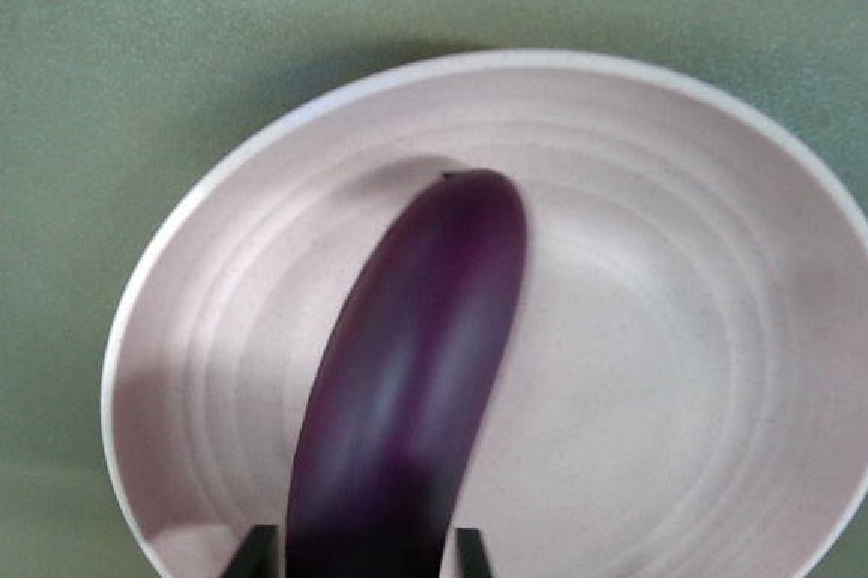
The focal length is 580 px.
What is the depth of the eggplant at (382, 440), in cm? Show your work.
True span ≈ 3.7 cm
Edge pixels: (304, 422), (468, 461)
Span in the image = √((468 - 304)² + (461 - 422)²) = 169 px
Distance = focal length · true span / span in the image = 580 · 3.7 / 169 = 12.7 cm
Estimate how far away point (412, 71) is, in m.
0.11
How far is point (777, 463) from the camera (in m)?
0.16
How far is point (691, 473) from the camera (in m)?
0.17
